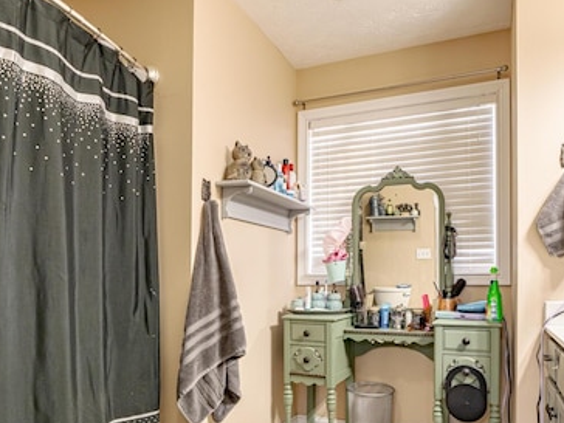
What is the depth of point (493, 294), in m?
2.414
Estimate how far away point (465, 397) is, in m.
2.363
